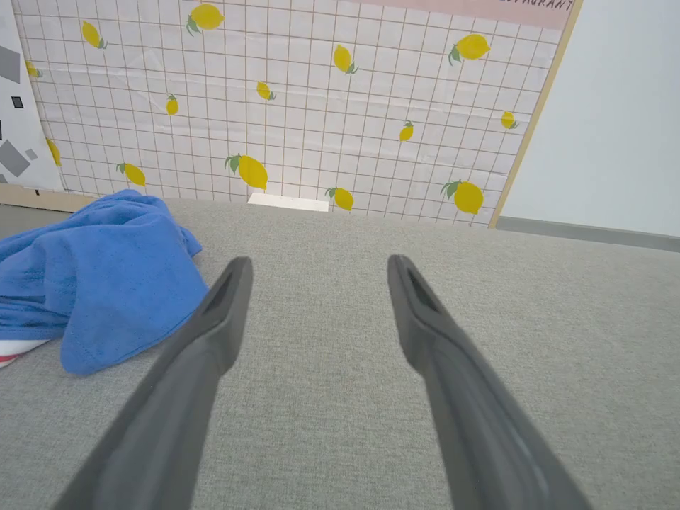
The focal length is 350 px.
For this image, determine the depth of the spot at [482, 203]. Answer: 93.9 cm
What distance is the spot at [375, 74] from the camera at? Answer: 76.7 cm
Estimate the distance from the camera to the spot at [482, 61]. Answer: 75.4 cm
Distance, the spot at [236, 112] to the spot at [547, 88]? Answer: 70.0 cm
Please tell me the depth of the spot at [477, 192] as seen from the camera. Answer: 92.1 cm
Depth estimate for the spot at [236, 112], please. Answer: 80.5 cm
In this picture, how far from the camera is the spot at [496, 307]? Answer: 32.0 cm
